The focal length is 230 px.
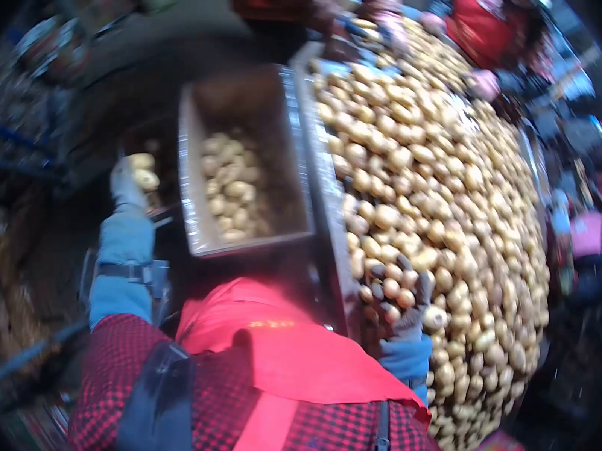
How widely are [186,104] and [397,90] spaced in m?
0.492

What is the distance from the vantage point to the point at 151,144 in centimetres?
56.4

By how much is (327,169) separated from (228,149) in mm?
309

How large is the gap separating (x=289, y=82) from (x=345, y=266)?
413 mm

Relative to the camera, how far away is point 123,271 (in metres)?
0.276

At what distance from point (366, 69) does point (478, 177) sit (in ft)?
1.377

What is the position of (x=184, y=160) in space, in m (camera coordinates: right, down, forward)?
(-0.238, -0.135, 0.423)

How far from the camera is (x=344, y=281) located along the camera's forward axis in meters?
0.417

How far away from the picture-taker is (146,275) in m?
0.318

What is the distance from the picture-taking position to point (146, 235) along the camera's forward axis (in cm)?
33.1

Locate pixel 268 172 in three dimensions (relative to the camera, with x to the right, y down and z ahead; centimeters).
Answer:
(-9.3, -15.4, 65.9)

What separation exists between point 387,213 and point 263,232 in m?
0.322

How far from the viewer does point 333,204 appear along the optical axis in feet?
1.412

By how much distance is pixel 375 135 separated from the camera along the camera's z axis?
0.440 meters

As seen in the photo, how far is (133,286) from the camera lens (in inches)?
11.21

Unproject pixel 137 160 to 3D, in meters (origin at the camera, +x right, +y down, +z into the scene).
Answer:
(-0.330, -0.136, 0.372)

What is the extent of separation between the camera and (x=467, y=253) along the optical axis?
39.3cm
